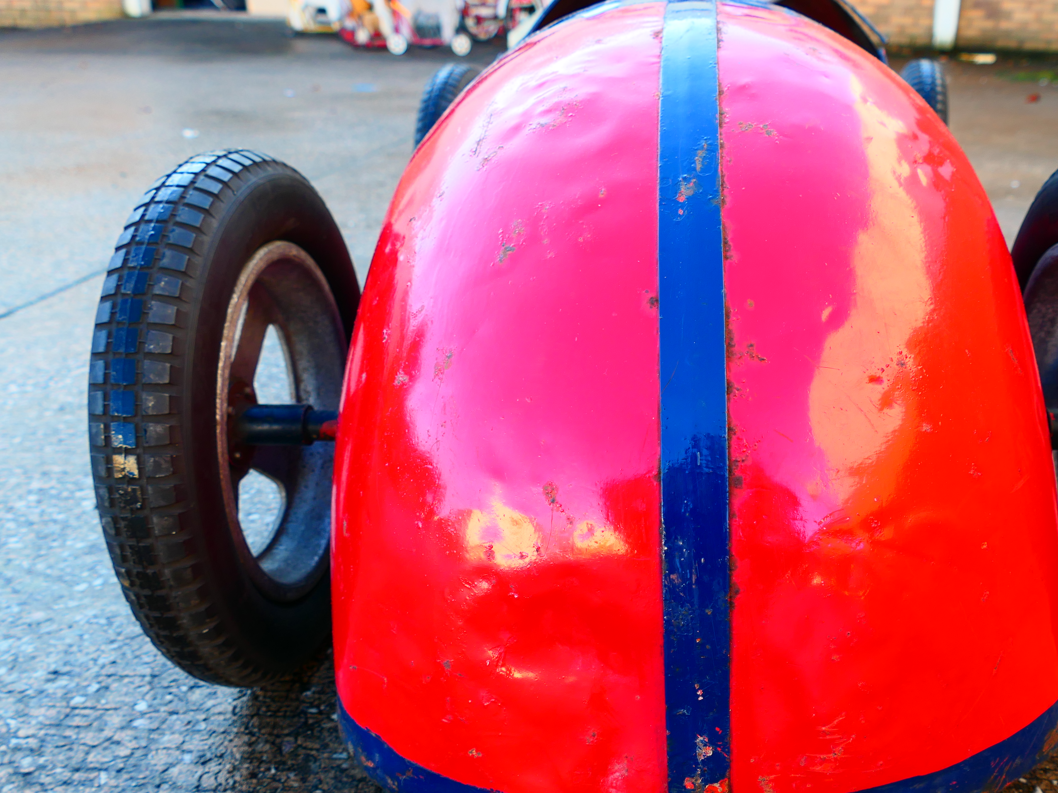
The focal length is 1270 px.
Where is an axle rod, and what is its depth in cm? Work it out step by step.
Location: (285, 425)
Edges: (233, 428), (338, 423)
Apparent span = sqrt((338 - 233)**2 + (428 - 423)**2) = 105 px
True span ~ 6.8 cm
Distance = focal length * true span / apparent span = 1270 * 6.8 / 105 = 82.2 cm
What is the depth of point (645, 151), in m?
0.638
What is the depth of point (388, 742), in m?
0.658
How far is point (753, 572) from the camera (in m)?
0.592
